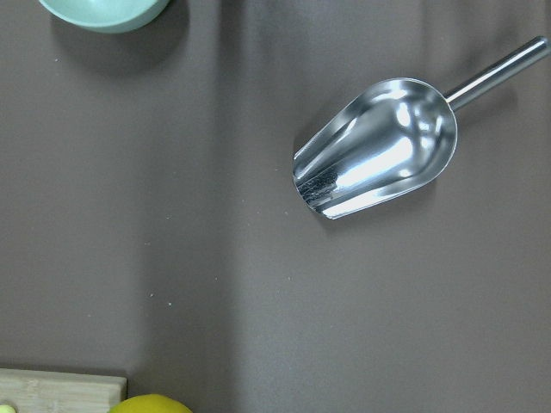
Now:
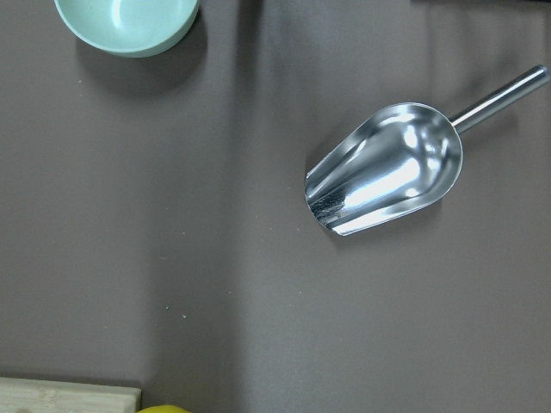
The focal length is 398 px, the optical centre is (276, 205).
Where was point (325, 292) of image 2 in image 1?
[314, 277]
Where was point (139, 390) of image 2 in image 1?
[124, 379]
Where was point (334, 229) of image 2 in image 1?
[324, 212]
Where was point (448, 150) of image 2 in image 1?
[443, 128]
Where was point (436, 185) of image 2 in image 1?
[429, 165]
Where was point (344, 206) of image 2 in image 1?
[335, 188]
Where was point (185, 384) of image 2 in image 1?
[172, 372]
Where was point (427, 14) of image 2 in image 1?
out of view
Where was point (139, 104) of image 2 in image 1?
[119, 83]
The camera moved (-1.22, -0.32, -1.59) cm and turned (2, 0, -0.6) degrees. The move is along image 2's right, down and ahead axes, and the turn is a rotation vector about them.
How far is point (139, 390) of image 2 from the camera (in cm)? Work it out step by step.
Match in image 1: (124, 379)
Lens distortion: small
Corrected for the turn = (124, 379) rotated by (-2, 0, 0.6) degrees = (120, 394)
Parallax in x = 120 - 139 = -19 px
Pixels from centre = 120 - 276 = -156 px
Depth = (focal length * move right - pixels from centre * move ahead) / parallax = (398 * (-1.22) - (-156) * (-1.59)) / (-19) = (-485.56 - 248.04) / (-19) = -733.6 / (-19) = 38.6 cm
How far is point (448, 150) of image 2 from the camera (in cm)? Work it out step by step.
Match in image 1: (443, 128)
Lens distortion: small
Corrected for the turn = (443, 128) rotated by (-2, 0, 0.6) degrees = (443, 144)
Parallax in y = 144 - 150 = -6 px, too small to triangulate
Depth: about 36.4 cm
